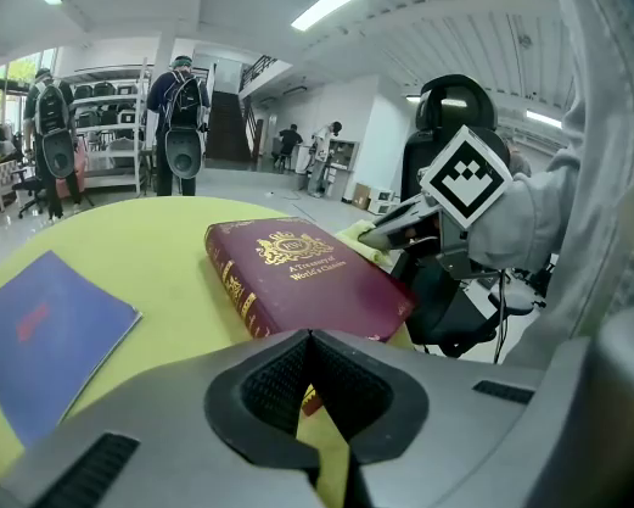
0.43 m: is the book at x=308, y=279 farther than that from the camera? no
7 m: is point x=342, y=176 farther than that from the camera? no
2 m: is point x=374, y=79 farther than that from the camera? yes
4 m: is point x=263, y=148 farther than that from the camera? yes
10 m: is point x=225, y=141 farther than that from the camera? no
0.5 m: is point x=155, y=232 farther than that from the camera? no
